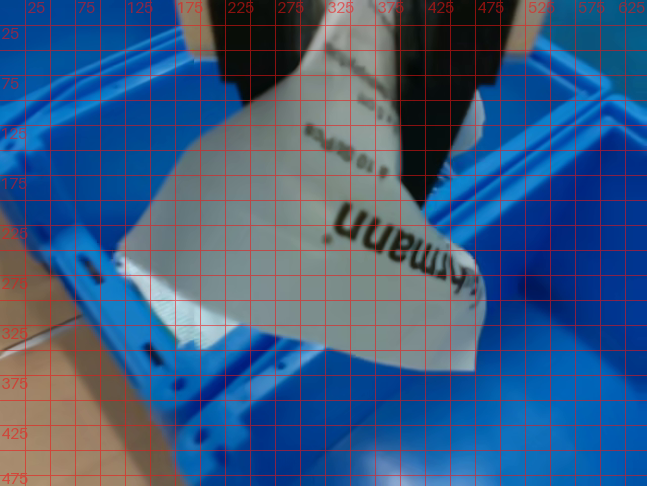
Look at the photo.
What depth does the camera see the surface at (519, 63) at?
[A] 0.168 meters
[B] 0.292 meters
B
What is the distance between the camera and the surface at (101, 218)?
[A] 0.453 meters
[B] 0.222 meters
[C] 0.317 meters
C
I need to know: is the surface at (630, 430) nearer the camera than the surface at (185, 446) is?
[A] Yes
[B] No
B
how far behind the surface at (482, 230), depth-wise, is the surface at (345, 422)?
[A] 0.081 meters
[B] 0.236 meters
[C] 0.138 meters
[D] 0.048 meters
D
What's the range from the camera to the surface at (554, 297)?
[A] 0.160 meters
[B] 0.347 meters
B
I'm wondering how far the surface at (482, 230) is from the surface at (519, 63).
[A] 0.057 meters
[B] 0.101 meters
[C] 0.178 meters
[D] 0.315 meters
B
